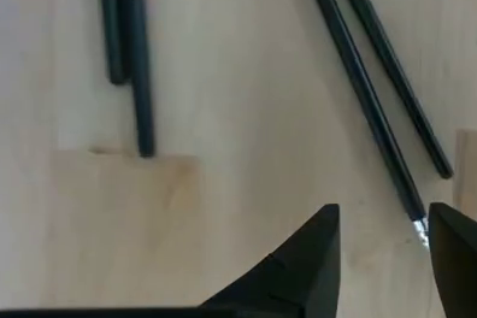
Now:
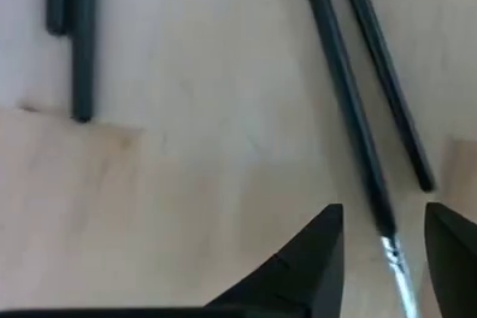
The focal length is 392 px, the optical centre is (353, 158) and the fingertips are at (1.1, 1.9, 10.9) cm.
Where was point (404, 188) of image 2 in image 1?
[427, 178]
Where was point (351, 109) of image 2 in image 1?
[376, 119]
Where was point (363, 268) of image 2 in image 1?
[399, 249]
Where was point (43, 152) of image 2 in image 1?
[115, 187]
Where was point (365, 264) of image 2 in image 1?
[401, 246]
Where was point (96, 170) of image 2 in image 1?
[164, 197]
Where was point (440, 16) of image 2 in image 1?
[440, 30]
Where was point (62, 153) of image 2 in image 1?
[132, 186]
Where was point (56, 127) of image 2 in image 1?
[123, 164]
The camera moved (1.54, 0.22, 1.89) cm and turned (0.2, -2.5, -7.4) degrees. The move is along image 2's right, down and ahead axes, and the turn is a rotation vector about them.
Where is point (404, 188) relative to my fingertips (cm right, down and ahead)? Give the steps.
Same point in image 1: (427, 178)
Lens distortion: small
Corrected for the turn = (427, 178) rotated by (-0.2, 2.5, 7.4) degrees = (442, 190)
Shift in x = 442 - 404 = 38 px
Pixels from centre = 442 - 353 = 89 px
Depth = (focal length × move right - pixels from centre × move ahead) / shift = (392 × 1.54 - 89 × 1.89) / 38 = (603.68 - 168.21) / 38 = 435.47 / 38 = 11.5 cm
Right of the camera = (x - centre x) × depth / focal length = (404 - 353) × 11.5 / 392 = 1.5 cm
Down from the camera = (y - centre y) × depth / focal length = (188 - 158) × 11.5 / 392 = 0.9 cm
From the fingertips = (right, down, depth) - fingertips = (1.5, 0.9, 11.5) - (1.1, 1.9, 10.9) = (0.4, -1.0, 0.6) cm
Would the fingertips close on that exact spot? maybe
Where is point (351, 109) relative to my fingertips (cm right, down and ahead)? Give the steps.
Same point in image 1: (376, 119)
Lens distortion: small
Corrected for the turn = (376, 119) rotated by (-0.2, 2.5, 7.4) degrees = (398, 125)
Shift in x = 398 - 351 = 47 px
Pixels from centre = 398 - 353 = 45 px
Depth = (focal length × move right - pixels from centre × move ahead) / shift = (392 × 1.54 - 45 × 1.89) / 47 = (603.68 - 85.05) / 47 = 518.63 / 47 = 11.0 cm
Right of the camera = (x - centre x) × depth / focal length = (351 - 353) × 11.0 / 392 = -0.1 cm
Down from the camera = (y - centre y) × depth / focal length = (109 - 158) × 11.0 / 392 = -1.4 cm
From the fingertips = (right, down, depth) - fingertips = (-0.1, -1.4, 11.0) - (1.1, 1.9, 10.9) = (-1.2, -3.3, 0.1) cm
Would the fingertips close on that exact spot? no
